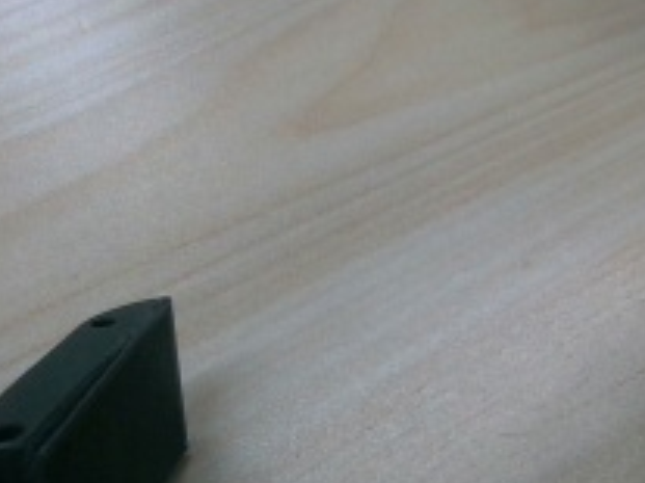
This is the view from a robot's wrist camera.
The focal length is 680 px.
Query: Depth estimate for the point at [521, 372], please. (Unit: cm)
Result: 10.7 centimeters
Query: Distance of the point at [35, 334] relative to the point at [144, 32] in cm?
Result: 7.3 centimeters
Query: The point at [487, 260] closer than 9 centimeters to the lens?
Result: No
Query: Using depth, how far is the point at [487, 260] from the point at [207, 207] in cm?
Result: 5.2 centimeters
Query: I'd like the distance from the camera to the point at [20, 45]. (Unit: cm)
Result: 15.6 centimeters
Query: ok so the point at [26, 241] and the point at [144, 32], which one is further away from the camera in this shot
Result: The point at [144, 32]
